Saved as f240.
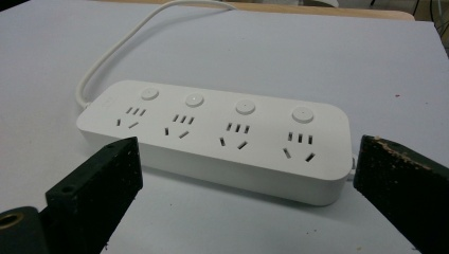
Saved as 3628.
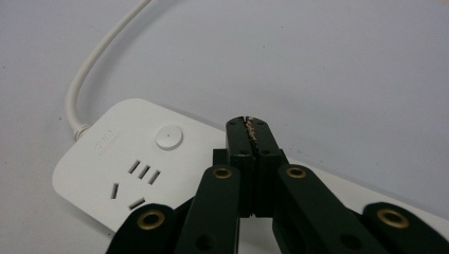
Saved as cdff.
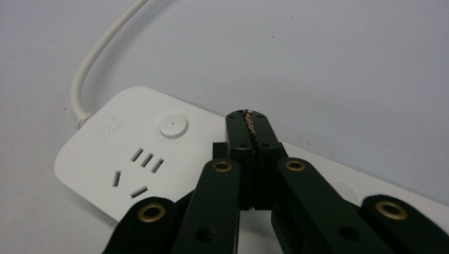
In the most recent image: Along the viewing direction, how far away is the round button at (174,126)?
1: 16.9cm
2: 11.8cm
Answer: 2
